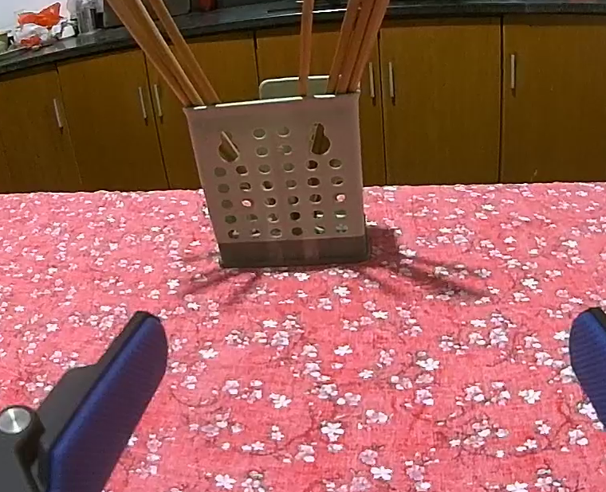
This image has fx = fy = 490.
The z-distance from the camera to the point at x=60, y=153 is 1699 mm.
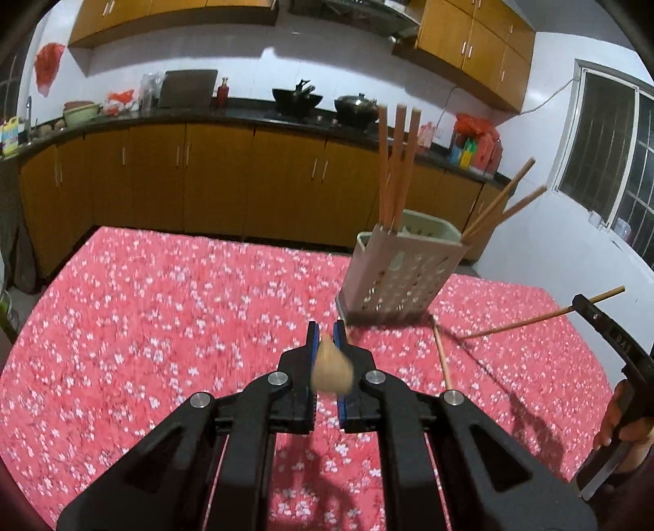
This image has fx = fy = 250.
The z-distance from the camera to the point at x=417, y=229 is 317 mm.
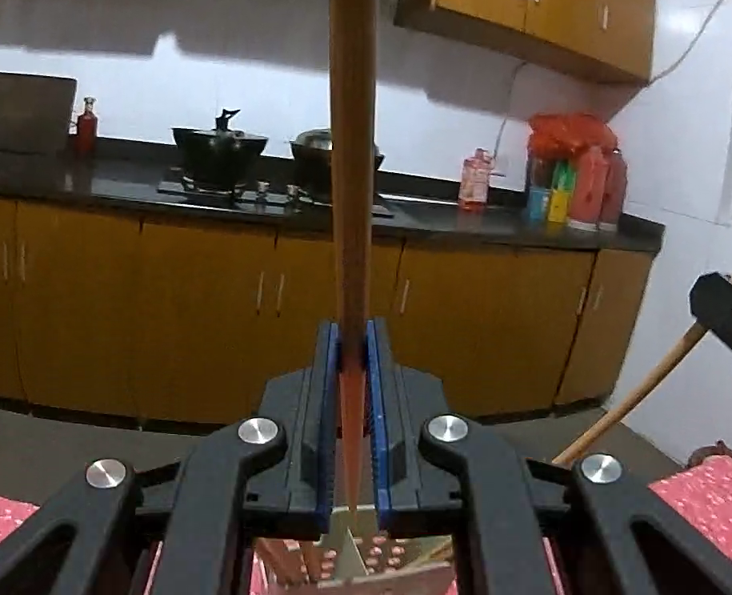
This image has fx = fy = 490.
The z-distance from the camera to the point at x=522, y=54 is 1907 mm.
